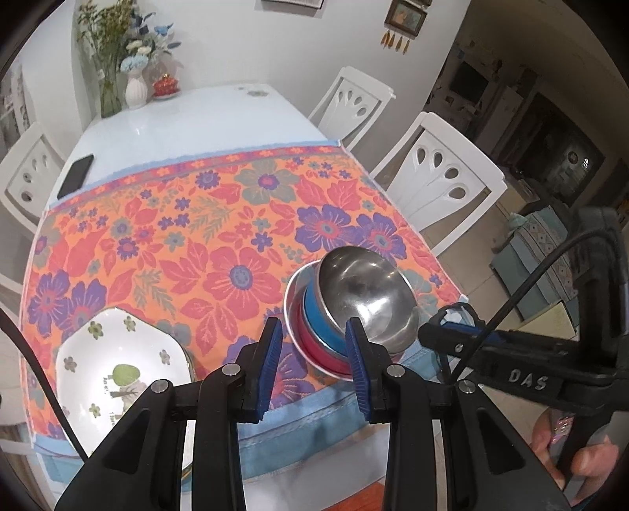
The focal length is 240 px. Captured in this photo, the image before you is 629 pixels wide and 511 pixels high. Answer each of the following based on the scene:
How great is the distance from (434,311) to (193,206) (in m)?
0.43

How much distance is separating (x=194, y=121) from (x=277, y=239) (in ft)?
1.67

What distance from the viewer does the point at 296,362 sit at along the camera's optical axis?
0.869ft

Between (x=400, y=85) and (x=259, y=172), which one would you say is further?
(x=400, y=85)

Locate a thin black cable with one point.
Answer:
(45, 383)

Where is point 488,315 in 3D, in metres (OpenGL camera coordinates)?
(1.265, -0.380, -1.365)

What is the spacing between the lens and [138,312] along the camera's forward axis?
0.25m

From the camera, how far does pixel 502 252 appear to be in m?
1.51

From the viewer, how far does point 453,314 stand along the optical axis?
348 mm

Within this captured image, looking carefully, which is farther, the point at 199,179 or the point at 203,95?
the point at 203,95

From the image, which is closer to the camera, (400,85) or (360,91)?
(360,91)

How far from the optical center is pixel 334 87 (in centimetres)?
85.8

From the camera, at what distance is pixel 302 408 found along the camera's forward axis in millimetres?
235

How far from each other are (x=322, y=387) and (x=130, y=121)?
905mm

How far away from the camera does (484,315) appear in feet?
4.45

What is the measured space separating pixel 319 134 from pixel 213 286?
1.747 feet

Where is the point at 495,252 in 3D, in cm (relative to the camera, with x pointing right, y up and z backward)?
(173.4, 9.4, -180.8)

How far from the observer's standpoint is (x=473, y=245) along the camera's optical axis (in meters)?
1.76
